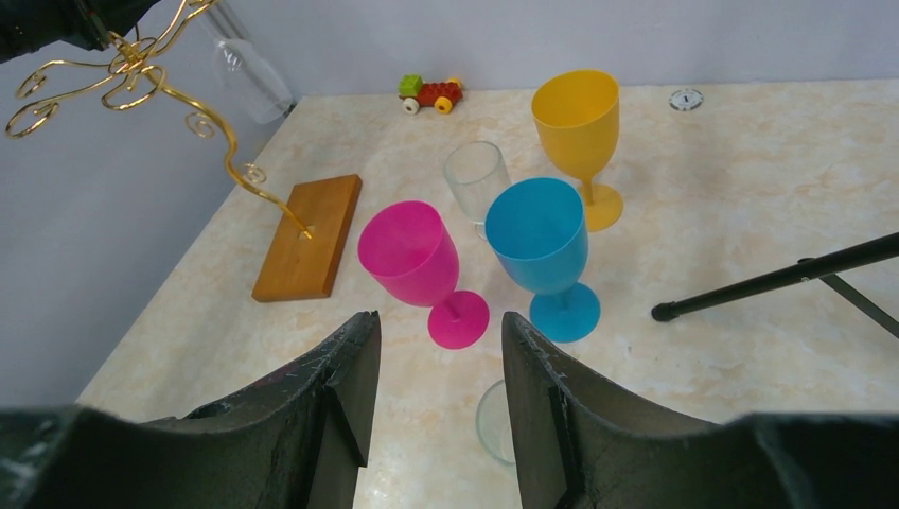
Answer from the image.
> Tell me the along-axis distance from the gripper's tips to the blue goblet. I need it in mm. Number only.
213
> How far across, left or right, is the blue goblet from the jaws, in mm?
right: 82
